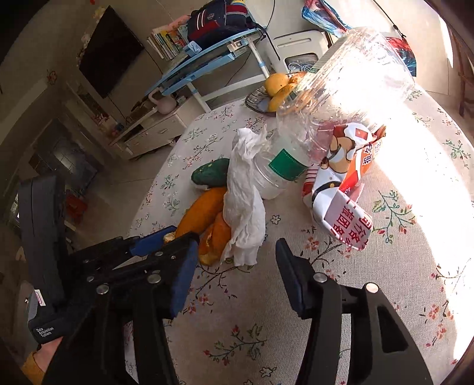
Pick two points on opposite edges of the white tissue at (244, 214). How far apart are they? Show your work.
True size ≈ 10.5 cm
Opposite edges: (242, 265), (248, 128)
Size in the image = √((248 − 242)² + (265 − 128)²) = 137 px
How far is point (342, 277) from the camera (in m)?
0.097
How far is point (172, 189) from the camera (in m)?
0.263
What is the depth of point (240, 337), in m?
0.104
